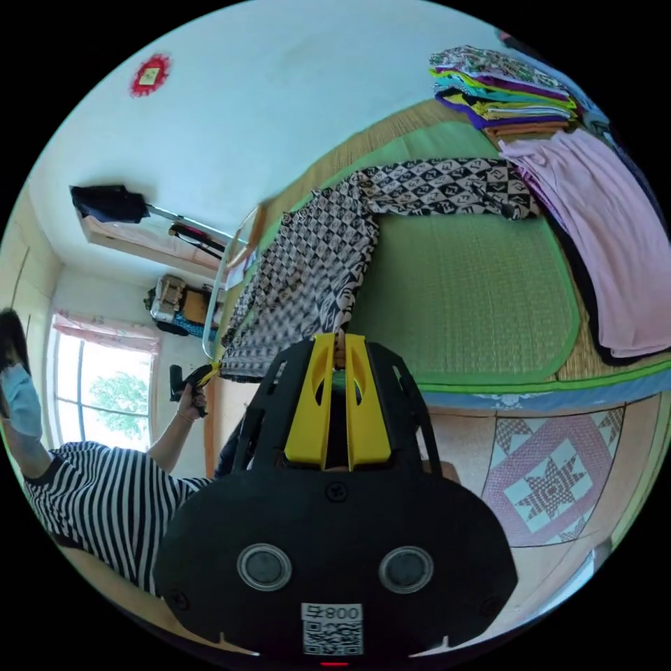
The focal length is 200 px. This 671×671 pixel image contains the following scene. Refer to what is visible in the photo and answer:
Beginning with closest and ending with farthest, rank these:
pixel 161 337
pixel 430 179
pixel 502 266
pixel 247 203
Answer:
pixel 502 266 → pixel 430 179 → pixel 247 203 → pixel 161 337

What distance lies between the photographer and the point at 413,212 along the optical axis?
385mm

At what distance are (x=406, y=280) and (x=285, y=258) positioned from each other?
0.559m

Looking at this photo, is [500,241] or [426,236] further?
[426,236]

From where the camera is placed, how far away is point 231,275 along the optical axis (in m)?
1.339

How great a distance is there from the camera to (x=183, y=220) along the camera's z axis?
1.202m

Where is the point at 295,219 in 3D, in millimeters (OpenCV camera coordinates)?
(-194, -548, 765)

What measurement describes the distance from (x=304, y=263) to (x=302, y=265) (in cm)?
1.2

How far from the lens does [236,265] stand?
50.51 inches

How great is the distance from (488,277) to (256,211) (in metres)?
1.421

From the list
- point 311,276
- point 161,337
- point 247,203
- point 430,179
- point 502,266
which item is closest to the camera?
point 502,266

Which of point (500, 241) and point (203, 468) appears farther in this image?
point (203, 468)

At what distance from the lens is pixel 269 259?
826 mm

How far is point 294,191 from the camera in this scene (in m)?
0.906

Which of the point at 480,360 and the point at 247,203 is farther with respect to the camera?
the point at 247,203

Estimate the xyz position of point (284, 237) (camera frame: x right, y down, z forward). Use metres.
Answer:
(-0.248, -0.479, 0.798)

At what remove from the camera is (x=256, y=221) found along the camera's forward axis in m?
1.100

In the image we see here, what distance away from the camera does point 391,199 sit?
430mm

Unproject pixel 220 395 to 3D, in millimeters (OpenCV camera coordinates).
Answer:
(-2335, 1017, 3410)

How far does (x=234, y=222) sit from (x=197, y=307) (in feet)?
6.356

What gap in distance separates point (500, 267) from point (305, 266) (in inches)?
22.26

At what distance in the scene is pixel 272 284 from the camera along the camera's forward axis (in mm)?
782

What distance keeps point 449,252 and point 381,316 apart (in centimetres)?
19.3
